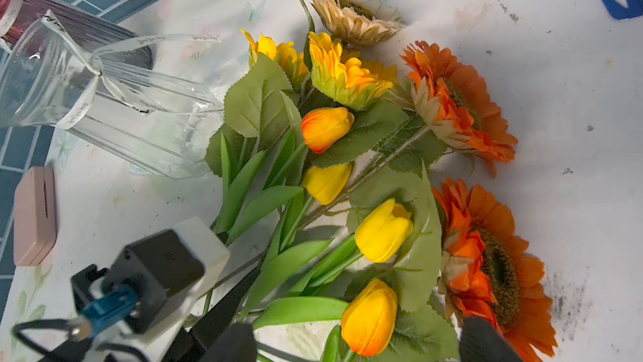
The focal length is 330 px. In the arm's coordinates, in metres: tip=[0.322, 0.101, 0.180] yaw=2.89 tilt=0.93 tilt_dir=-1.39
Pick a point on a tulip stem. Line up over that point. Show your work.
Tulip stem: at (384, 162)
Going straight down, the gripper lands at: (449, 307)
Offset right in the picture ≈ -0.051 m
Offset up in the picture ≈ 0.097 m
Picture right, in the arm's axes = (cos(yaw), sin(yaw)) = (cos(2.89), sin(2.89)) = (-0.969, 0.249)
Picture up, in the arm's axes = (-sin(yaw), cos(yaw)) = (-0.249, -0.969)
Move = offset right · picture right + offset up · picture up = -0.051 · (-0.969, 0.249) + 0.097 · (-0.249, -0.969) = (0.025, -0.107) m
New position = tip + move = (0.322, 0.101) + (0.025, -0.107) = (0.347, -0.006) m
Distance to move = √(0.025² + (-0.107)²) = 0.110 m
Lined up to begin with (within 0.02 m)? 0.110 ≥ 0.02, so no
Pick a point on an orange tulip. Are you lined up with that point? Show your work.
Orange tulip: at (328, 123)
Going straight down, the gripper lands at: (449, 307)
Offset right in the picture ≈ -0.083 m
Offset up in the picture ≈ 0.122 m
Picture right, in the arm's axes = (cos(yaw), sin(yaw)) = (cos(2.89), sin(2.89)) = (-0.969, 0.249)
Picture up, in the arm's axes = (-sin(yaw), cos(yaw)) = (-0.249, -0.969)
Move = offset right · picture right + offset up · picture up = -0.083 · (-0.969, 0.249) + 0.122 · (-0.249, -0.969) = (0.050, -0.139) m
New position = tip + move = (0.322, 0.101) + (0.050, -0.139) = (0.372, -0.038) m
Distance to move = √(0.050² + (-0.139)²) = 0.148 m
Lined up (within 0.02 m)? 0.148 ≥ 0.02, so no
